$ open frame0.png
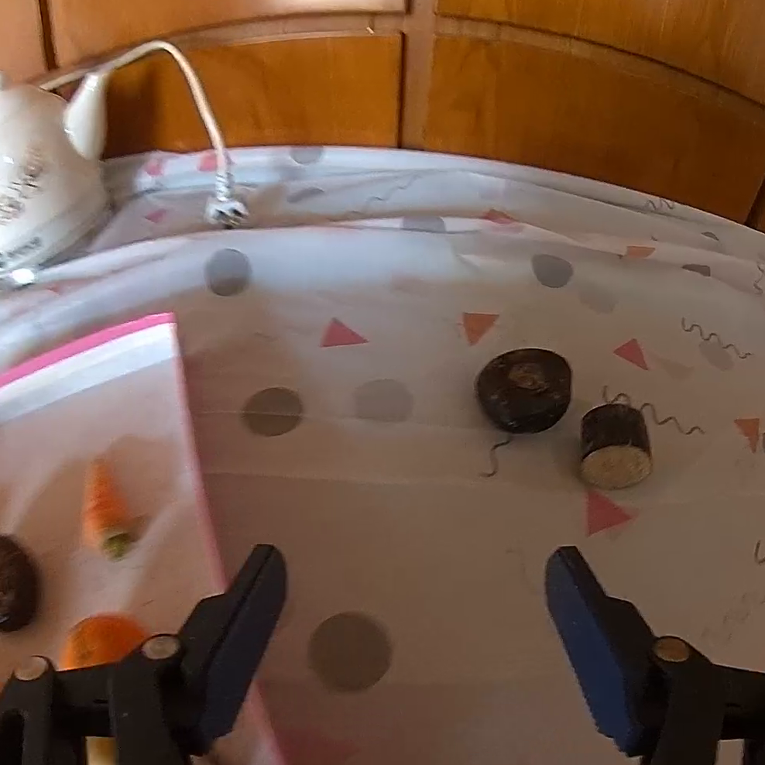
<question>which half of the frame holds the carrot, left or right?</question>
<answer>left</answer>
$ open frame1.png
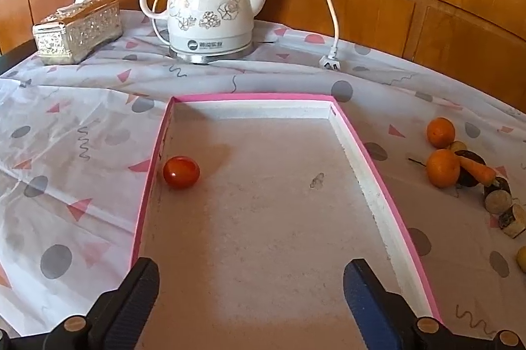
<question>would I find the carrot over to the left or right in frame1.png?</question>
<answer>right</answer>
